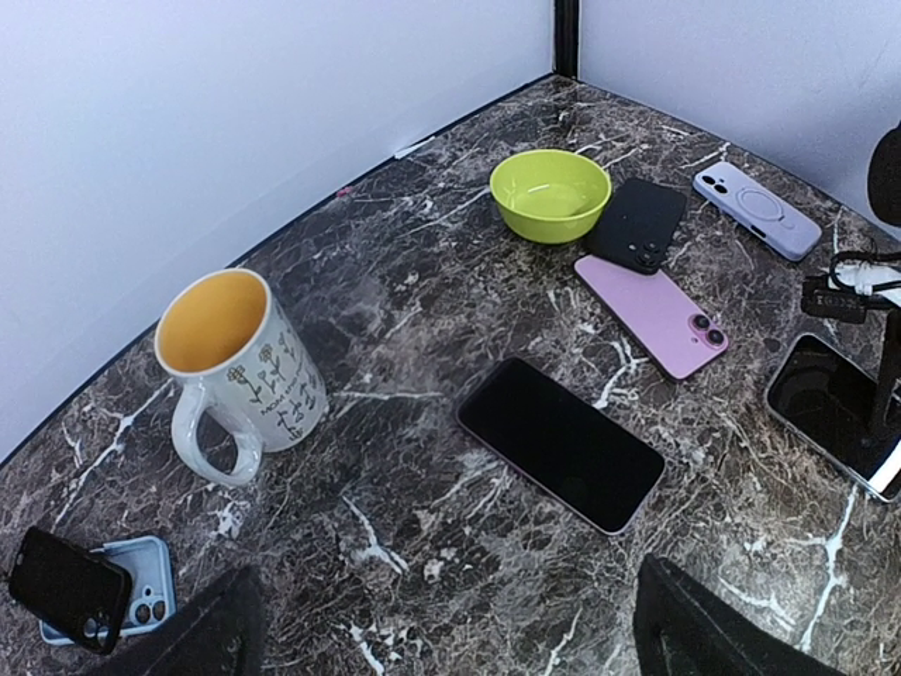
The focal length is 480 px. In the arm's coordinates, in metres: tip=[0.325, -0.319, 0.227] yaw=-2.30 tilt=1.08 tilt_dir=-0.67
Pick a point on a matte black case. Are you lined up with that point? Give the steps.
Matte black case: at (634, 231)
Going straight down, the gripper lands at: (488, 636)
Offset right in the image ≈ 0.161 m
Offset up in the image ≈ 0.327 m
Image right, in the arm's axes = (cos(yaw), sin(yaw)) = (cos(-2.30), sin(-2.30)) = (-0.666, -0.746)
Image up, in the arm's axes = (-sin(yaw), cos(yaw)) = (0.746, -0.666)
Move = offset right * image right + offset up * image up = 0.161 * (-0.666, -0.746) + 0.327 * (0.746, -0.666) = (0.137, -0.338) m
Target = tip + move = (0.325, -0.319) + (0.137, -0.338) = (0.462, -0.657) m
Distance to move = sqrt(0.137^2 + (-0.338)^2) = 0.365 m
Lined up (within 0.02 m)? 0.365 >= 0.02, so no
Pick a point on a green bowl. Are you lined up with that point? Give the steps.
Green bowl: at (552, 193)
Going straight down, the gripper lands at: (488, 636)
Offset right in the image ≈ 0.091 m
Offset up in the image ≈ 0.389 m
Image right, in the arm's axes = (cos(yaw), sin(yaw)) = (cos(-2.30), sin(-2.30)) = (-0.666, -0.746)
Image up, in the arm's axes = (-sin(yaw), cos(yaw)) = (0.746, -0.666)
Move = offset right * image right + offset up * image up = 0.091 * (-0.666, -0.746) + 0.389 * (0.746, -0.666) = (0.230, -0.327) m
Target = tip + move = (0.325, -0.319) + (0.230, -0.327) = (0.555, -0.646) m
Distance to move = sqrt(0.230^2 + (-0.327)^2) = 0.400 m
Lined up (within 0.02 m)? 0.400 >= 0.02, so no
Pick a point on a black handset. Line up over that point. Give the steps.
Black handset: at (561, 442)
Going straight down, the gripper lands at: (488, 636)
Offset right in the image ≈ 0.057 m
Offset up in the image ≈ 0.126 m
Image right, in the arm's axes = (cos(yaw), sin(yaw)) = (cos(-2.30), sin(-2.30)) = (-0.666, -0.746)
Image up, in the arm's axes = (-sin(yaw), cos(yaw)) = (0.746, -0.666)
Move = offset right * image right + offset up * image up = 0.057 * (-0.666, -0.746) + 0.126 * (0.746, -0.666) = (0.056, -0.126) m
Target = tip + move = (0.325, -0.319) + (0.056, -0.126) = (0.381, -0.445) m
Distance to move = sqrt(0.056^2 + (-0.126)^2) = 0.138 m
Lined up already (within 0.02 m)? 0.138 >= 0.02, so no
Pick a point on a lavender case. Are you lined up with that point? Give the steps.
Lavender case: at (662, 317)
Going straight down, the gripper lands at: (488, 636)
Offset right in the image ≈ 0.159 m
Offset up in the image ≈ 0.228 m
Image right, in the arm's axes = (cos(yaw), sin(yaw)) = (cos(-2.30), sin(-2.30)) = (-0.666, -0.746)
Image up, in the arm's axes = (-sin(yaw), cos(yaw)) = (0.746, -0.666)
Move = offset right * image right + offset up * image up = 0.159 * (-0.666, -0.746) + 0.228 * (0.746, -0.666) = (0.064, -0.270) m
Target = tip + move = (0.325, -0.319) + (0.064, -0.270) = (0.389, -0.589) m
Distance to move = sqrt(0.064^2 + (-0.270)^2) = 0.277 m
Lined up (within 0.02 m)? 0.277 >= 0.02, so no
